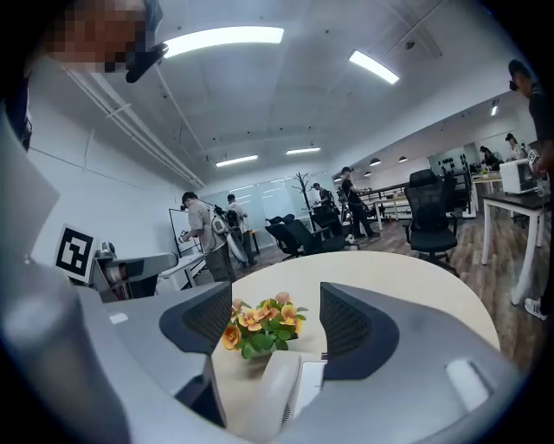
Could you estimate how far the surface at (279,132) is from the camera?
I'd estimate 149.2 inches.

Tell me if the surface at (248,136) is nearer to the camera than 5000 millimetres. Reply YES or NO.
YES

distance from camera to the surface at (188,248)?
That's 99.8 inches.

